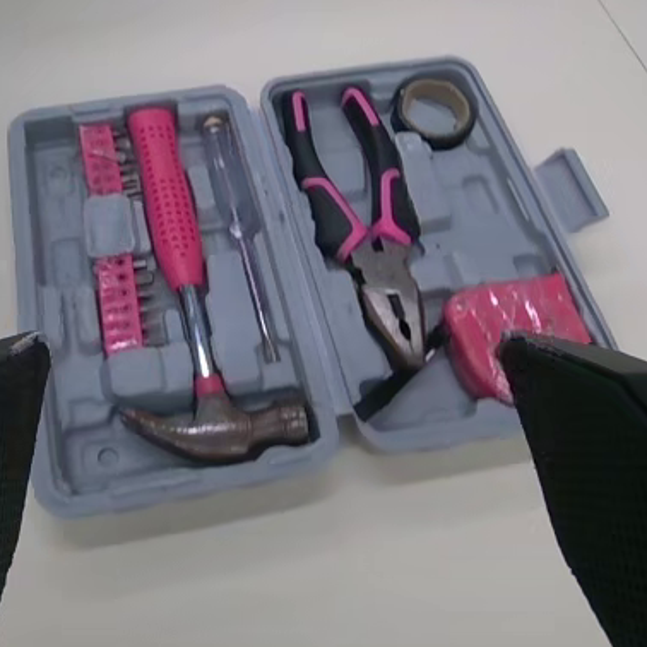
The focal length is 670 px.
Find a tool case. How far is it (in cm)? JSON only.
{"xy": [497, 219], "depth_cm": 32.2}
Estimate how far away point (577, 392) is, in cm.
8.1
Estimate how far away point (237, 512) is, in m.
0.262
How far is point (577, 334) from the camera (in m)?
0.285
